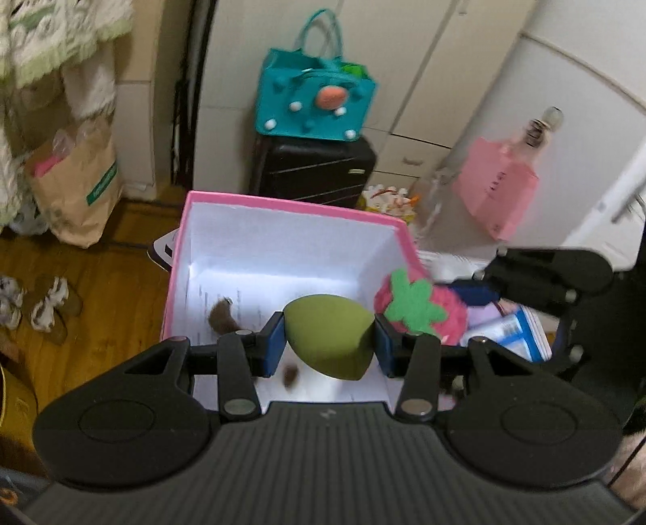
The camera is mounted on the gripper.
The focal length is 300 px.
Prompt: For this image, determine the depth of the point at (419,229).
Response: Roughly 132.4 cm from the viewpoint.

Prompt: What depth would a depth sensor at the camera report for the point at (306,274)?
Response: Maybe 33.3 cm.

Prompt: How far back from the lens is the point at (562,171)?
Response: Close to 70.7 cm.

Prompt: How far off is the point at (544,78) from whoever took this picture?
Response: Maybe 73.0 cm.

